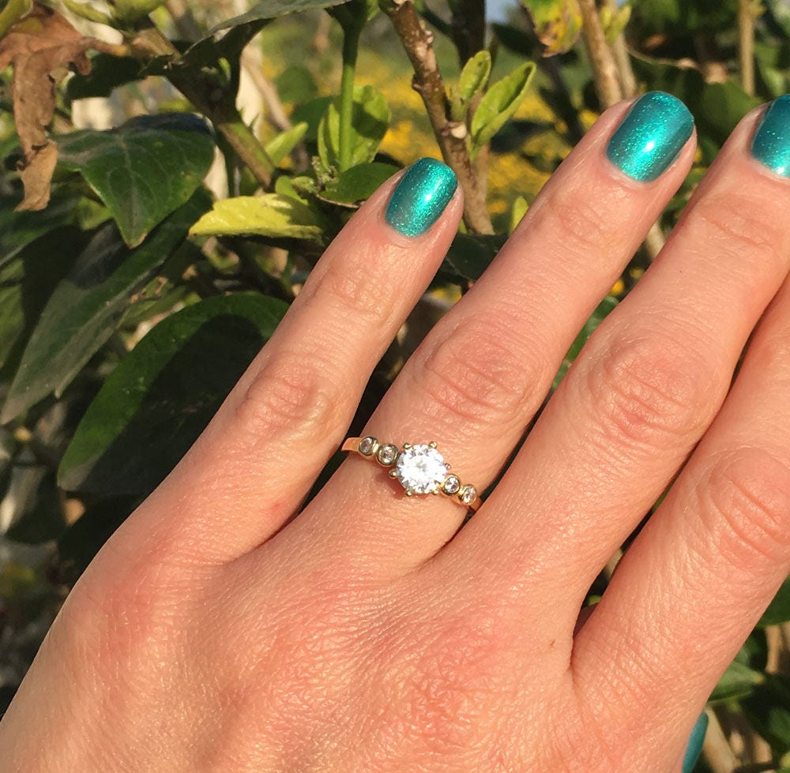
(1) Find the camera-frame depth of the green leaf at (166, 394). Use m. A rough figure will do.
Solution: 0.21 meters
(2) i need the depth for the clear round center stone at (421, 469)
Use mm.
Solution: 185 millimeters
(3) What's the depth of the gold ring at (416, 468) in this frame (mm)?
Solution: 185 millimeters
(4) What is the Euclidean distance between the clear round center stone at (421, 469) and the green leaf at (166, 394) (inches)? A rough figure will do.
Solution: 2 inches
